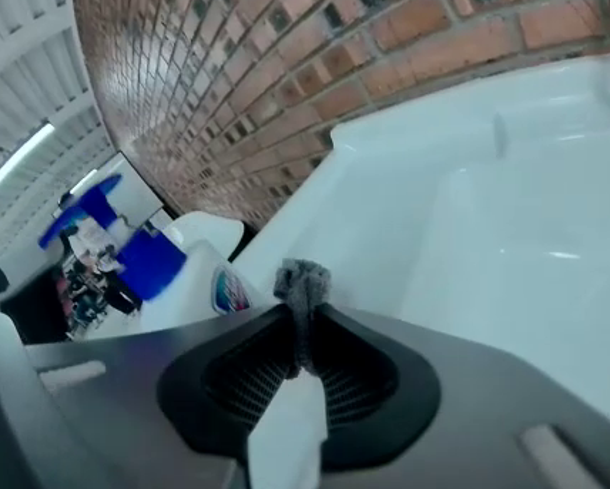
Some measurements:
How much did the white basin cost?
Can't tell from the photo
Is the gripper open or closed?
Closed on a small item
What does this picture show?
A gripper holds a small, fuzzy grey item beside a white basin, with a brick wall, a white jug-like container and a blue object nearby.
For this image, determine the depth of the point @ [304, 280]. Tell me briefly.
0.119 meters or so.
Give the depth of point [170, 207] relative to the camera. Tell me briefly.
2.628 meters from the camera.
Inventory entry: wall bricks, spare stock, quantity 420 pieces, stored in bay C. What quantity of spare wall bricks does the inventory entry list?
The entry lists 420 pieces.
